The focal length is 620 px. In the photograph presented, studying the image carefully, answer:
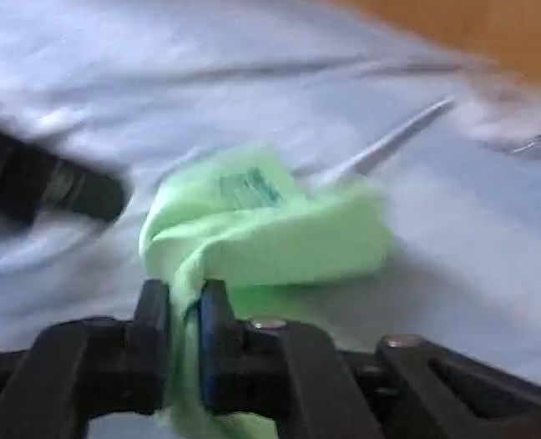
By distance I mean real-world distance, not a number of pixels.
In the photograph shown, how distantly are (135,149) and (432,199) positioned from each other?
0.528ft

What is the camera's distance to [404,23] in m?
0.48

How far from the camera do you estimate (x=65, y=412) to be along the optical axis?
2.68 inches

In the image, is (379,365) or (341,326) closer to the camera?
(379,365)

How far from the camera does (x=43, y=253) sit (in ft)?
0.81

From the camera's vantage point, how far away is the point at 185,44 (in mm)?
467

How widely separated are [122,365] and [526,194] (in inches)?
12.36

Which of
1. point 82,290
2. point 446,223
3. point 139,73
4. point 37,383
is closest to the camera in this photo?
point 37,383

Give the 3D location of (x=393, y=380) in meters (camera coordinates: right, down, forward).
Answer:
(0.017, 0.022, 0.083)

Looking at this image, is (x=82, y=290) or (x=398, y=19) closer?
(x=82, y=290)

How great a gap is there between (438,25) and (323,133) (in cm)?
16.5

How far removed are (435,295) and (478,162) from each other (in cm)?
14.2

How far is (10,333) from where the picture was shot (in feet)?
0.68

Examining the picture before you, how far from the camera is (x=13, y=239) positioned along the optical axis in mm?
249

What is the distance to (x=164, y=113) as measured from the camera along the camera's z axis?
365mm

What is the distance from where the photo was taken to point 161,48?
1.487 ft

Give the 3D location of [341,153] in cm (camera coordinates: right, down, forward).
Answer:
(4.1, -3.7, 35.4)

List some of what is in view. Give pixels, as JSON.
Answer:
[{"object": "green cloth", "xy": [278, 231]}]
